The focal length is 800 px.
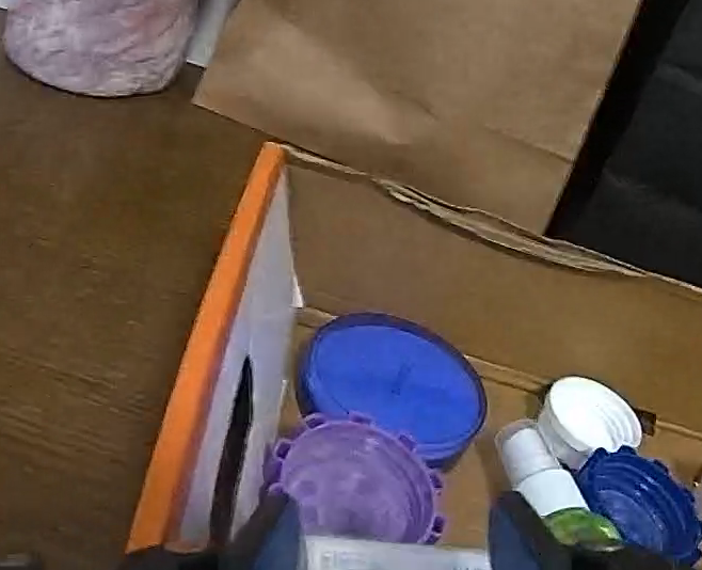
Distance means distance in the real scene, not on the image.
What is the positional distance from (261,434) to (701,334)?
18.3 centimetres

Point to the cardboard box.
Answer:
[246,351]

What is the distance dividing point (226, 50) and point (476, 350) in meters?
0.228

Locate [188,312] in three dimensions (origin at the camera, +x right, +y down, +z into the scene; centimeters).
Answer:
(-6.1, 1.0, 29.5)

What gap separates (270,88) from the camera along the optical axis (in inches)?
16.64

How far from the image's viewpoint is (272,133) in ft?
1.404

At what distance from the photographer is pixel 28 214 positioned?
31.1 centimetres

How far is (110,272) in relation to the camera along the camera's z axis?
297 millimetres

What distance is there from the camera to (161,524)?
0.135 meters

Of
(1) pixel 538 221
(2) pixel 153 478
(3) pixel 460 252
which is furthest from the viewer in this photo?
(1) pixel 538 221

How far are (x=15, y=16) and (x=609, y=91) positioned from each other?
0.325 meters

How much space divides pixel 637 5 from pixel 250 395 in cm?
28.8

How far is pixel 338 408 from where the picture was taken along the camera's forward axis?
25.6 centimetres

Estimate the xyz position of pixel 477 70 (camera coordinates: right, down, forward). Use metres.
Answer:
(0.064, -0.110, 0.395)

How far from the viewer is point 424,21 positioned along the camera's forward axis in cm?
39.3

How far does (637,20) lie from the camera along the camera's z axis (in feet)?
1.240

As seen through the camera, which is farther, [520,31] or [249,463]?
[520,31]

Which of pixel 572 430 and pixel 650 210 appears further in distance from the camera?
pixel 650 210
